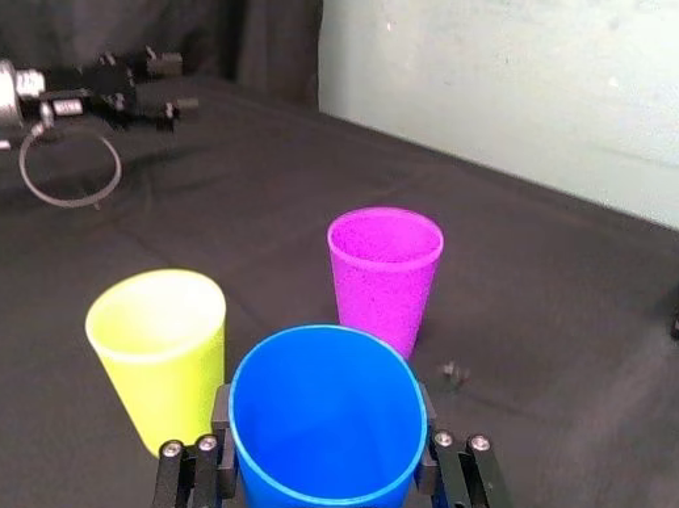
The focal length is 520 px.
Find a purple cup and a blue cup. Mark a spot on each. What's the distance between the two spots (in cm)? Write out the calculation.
Purple cup: pixel (386, 272), depth ≈ 25.7 cm
Blue cup: pixel (322, 420), depth ≈ 18.7 cm
Offset across the image ≈ 6.2 cm
Depth offset = 25.7 - 18.7 = 7.0 cm
Total distance = √(offset across the image² + depth offset²) = √(6.2² + 7.0²) = 9.4 cm
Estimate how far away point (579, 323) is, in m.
0.34
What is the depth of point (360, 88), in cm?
104.1
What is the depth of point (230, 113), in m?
0.75
